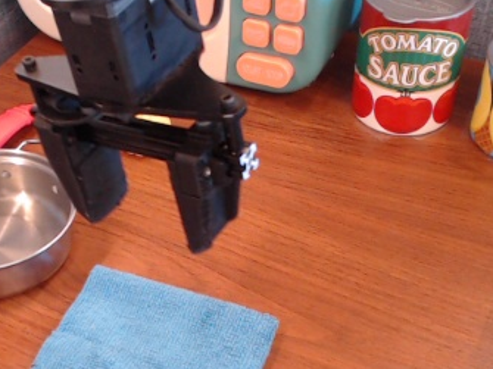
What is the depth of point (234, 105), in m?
0.302
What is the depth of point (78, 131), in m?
0.352
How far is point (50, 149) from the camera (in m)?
0.354
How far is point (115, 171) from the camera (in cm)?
37.8
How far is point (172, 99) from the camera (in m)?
0.311
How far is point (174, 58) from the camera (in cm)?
32.4
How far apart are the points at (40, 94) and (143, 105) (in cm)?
6.2
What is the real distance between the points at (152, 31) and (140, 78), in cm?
1.7
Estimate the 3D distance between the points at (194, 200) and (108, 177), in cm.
6.5
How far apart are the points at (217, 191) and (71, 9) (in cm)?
8.0
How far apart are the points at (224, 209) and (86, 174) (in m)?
0.060
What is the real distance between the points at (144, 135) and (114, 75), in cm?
3.0
